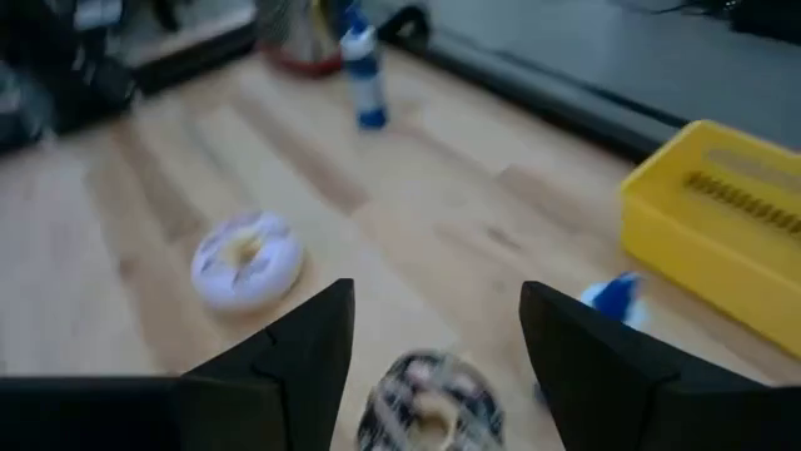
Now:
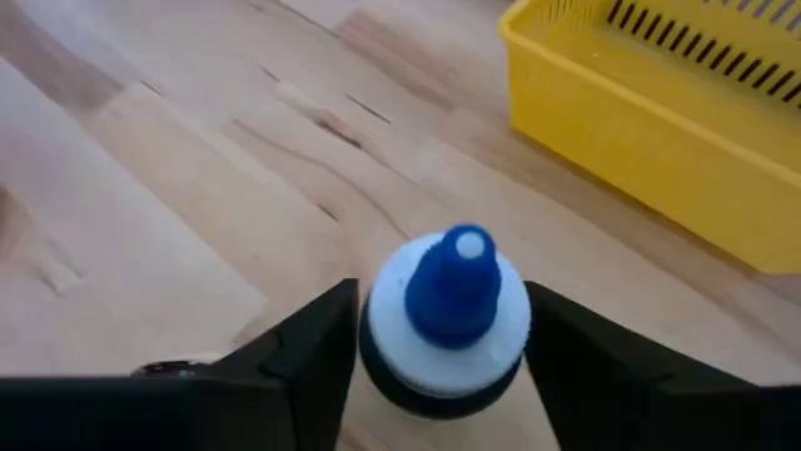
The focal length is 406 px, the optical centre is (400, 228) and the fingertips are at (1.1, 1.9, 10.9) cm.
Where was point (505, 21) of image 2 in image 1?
[625, 184]
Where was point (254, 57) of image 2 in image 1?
[447, 188]
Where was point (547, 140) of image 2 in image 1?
[650, 260]
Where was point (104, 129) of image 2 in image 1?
[361, 222]
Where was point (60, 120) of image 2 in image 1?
[336, 215]
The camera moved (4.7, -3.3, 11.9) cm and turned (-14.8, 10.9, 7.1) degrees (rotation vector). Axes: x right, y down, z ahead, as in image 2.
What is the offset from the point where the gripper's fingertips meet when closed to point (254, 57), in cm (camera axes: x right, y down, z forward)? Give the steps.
Same point in image 1: (447, 188)
Lens distortion: small
Without the rotation = (447, 188) rotated by (14.8, -10.9, -7.1) degrees = (357, 76)
Parallax in x = 357 − 254 = 103 px
Pixels from centre = 357 − 400 = -43 px
Depth = (focal length × move right − pixels from centre × move ahead) / parallax = (406 × 4.7 − (-43) × 11.9) / 103 = (1908.2 − (-511.7)) / 103 = 2419.9 / 103 = 23.5 cm
Right of the camera = (x − centre x) × depth / focal length = (254 − 400) × 23.5 / 406 = -8.5 cm
Down from the camera = (y − centre y) × depth / focal length = (57 − 228) × 23.5 / 406 = -9.9 cm
Offset = (right, down, depth) − fingertips = (-8.5, -9.9, 23.5) − (1.1, 1.9, 10.9) = (-9.6, -11.8, 12.6) cm
Between the fingers? no
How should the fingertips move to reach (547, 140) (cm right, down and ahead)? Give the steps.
Same point in image 1: (650, 260)
Lens distortion: small
Without the rotation = (650, 260) rotated by (14.8, -10.9, -7.1) degrees = (553, 131)
Parallax in y = 131 − 140 = -9 px, too small to triangulate
Estimated depth ≈ 18.9 cm
Right of the camera = (x − centre x) × depth / focal length = (547 − 400) × 18.9 / 406 = 6.8 cm
Down from the camera = (y − centre y) × depth / focal length = (140 − 228) × 18.9 / 406 = -4.1 cm
Offset = (right, down, depth) − fingertips = (6.8, -4.1, 18.9) − (1.1, 1.9, 10.9) = (5.7, -6.0, 8.0) cm
Between the fingers? no
